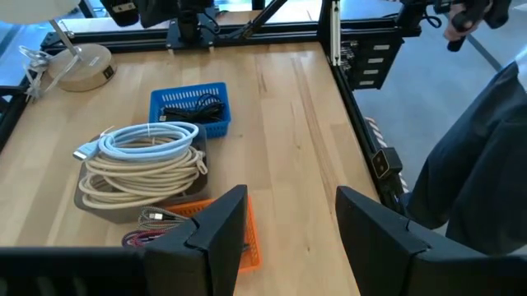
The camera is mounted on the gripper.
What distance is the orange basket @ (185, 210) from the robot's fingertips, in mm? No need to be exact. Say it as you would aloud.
Three hundred thirty-seven millimetres
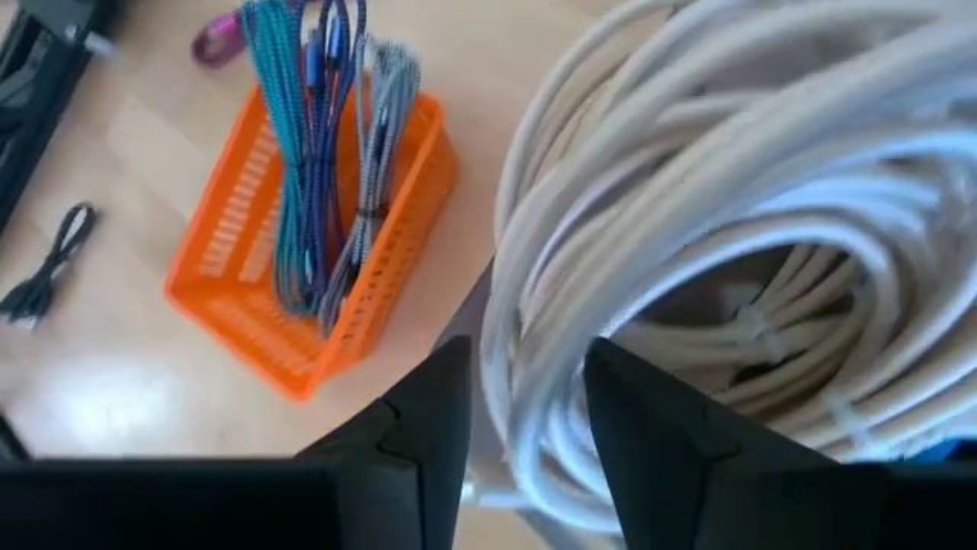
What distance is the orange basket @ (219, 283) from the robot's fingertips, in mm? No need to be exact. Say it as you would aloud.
Two hundred thirty-one millimetres
